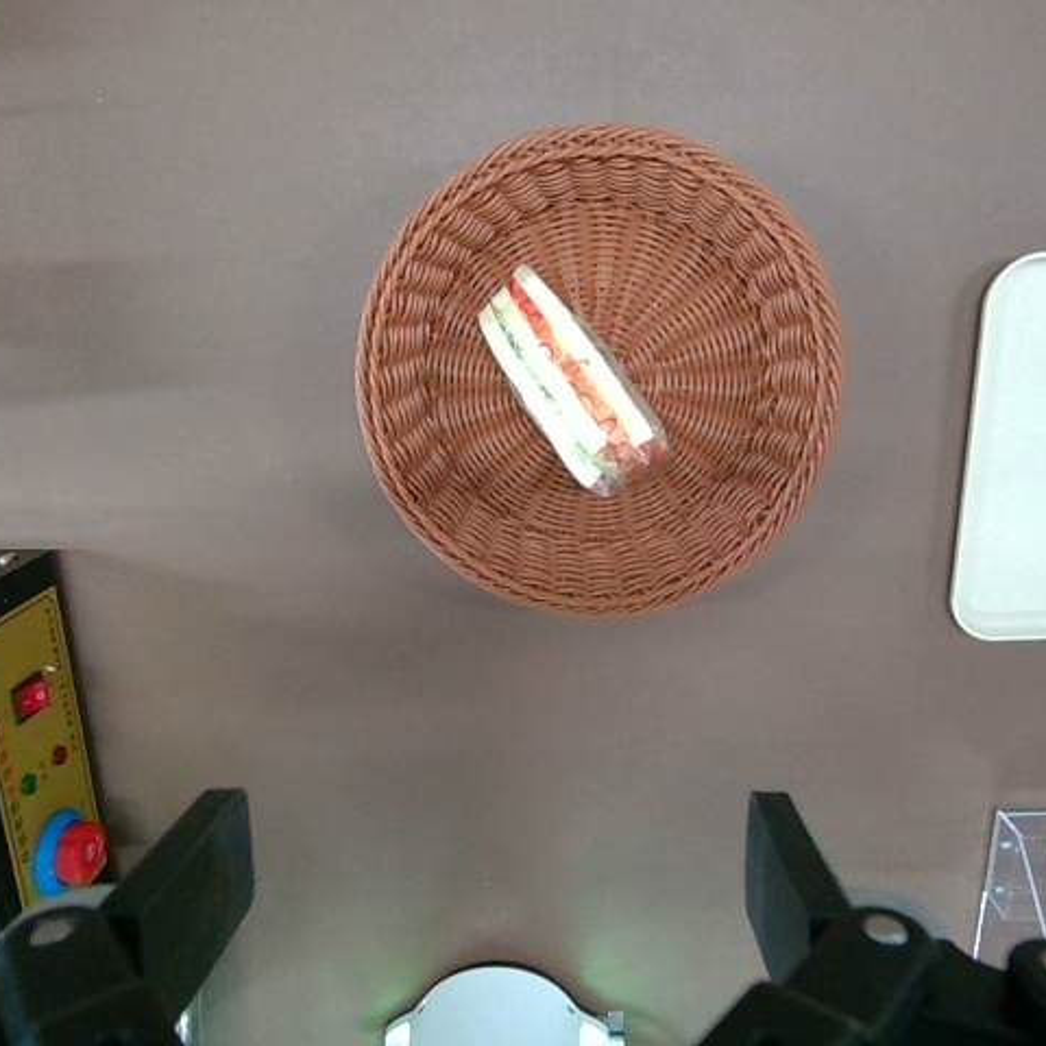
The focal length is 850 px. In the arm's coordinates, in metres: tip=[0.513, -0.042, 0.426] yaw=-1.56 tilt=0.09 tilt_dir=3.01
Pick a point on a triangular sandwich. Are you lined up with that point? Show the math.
Triangular sandwich: pixel (567, 378)
Spot straight below the gripper: (554, 454)
Error right in the picture ≈ 0.011 m
Error up in the picture ≈ 0.056 m
Picture right, in the arm's axes = (cos(yaw), sin(yaw)) = (cos(-1.56), sin(-1.56)) = (0.011, -1.000)
Picture up, in the arm's axes = (-sin(yaw), cos(yaw)) = (1.000, 0.011)
Move = error right · picture right + error up · picture up = 0.011 · (0.011, -1.000) + 0.056 · (1.000, 0.011) = (0.056, -0.010) m
New position = tip + move = (0.513, -0.042) + (0.056, -0.010) = (0.569, -0.052) m
Distance to move = √(0.056² + (-0.010)²) = 0.057 m
Lined up (within 0.02 m)? 0.057 ≥ 0.02, so no
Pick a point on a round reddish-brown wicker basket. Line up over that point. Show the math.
Round reddish-brown wicker basket: pixel (739, 264)
Spot straight below the gripper: (554, 454)
Error right in the picture ≈ 0.117 m
Error up in the picture ≈ 0.119 m
Picture right, in the arm's axes = (cos(yaw), sin(yaw)) = (cos(-1.56), sin(-1.56)) = (0.011, -1.000)
Picture up, in the arm's axes = (-sin(yaw), cos(yaw)) = (1.000, 0.011)
Move = error right · picture right + error up · picture up = 0.117 · (0.011, -1.000) + 0.119 · (1.000, 0.011) = (0.120, -0.116) m
New position = tip + move = (0.513, -0.042) + (0.120, -0.116) = (0.633, -0.158) m
Distance to move = √(0.120² + (-0.116)²) = 0.167 m
Already lined up (within 0.02 m)? 0.167 ≥ 0.02, so no
